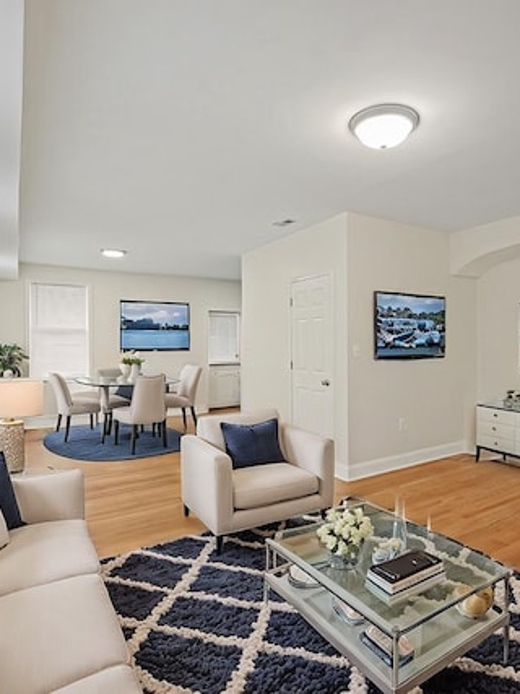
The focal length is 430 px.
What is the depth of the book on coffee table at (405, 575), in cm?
172.8
